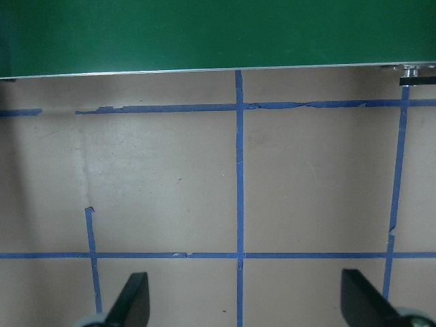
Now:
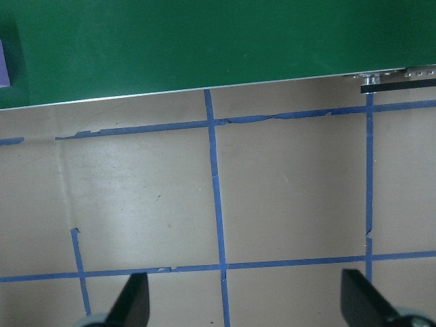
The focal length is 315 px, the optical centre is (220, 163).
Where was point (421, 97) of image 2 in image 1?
out of view
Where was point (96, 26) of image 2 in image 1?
out of view
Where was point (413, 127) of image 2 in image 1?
out of view
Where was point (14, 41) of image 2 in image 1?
out of view
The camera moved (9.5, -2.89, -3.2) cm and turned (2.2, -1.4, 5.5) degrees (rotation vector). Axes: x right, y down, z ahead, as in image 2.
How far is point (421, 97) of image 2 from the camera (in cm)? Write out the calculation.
Match in image 1: out of view, so can't triangulate
Depth ≈ 47.2 cm
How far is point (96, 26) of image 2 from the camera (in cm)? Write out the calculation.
Match in image 1: out of view, so can't triangulate
Depth ≈ 40.7 cm
